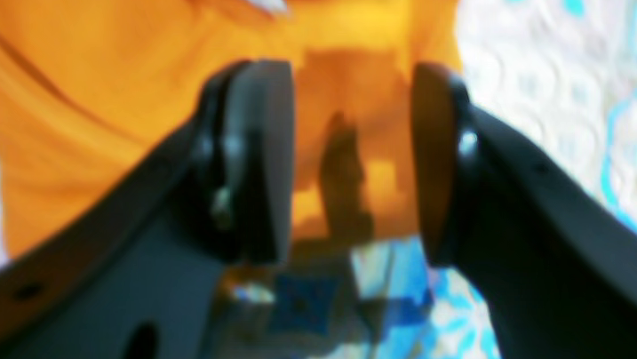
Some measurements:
nearer to lens (the spot at <256, 229> / the spot at <225, 330>): spot at <256, 229>
straight-line distance the spot at <225, 330> to the spot at <537, 0> (cm): 21.4
the spot at <402, 268> camera depth (cm): 23.4
real distance the spot at <557, 20> to the spot at <608, 203> (cm): 9.8
the spot at <537, 0> depth from viewpoint (cm): 22.6
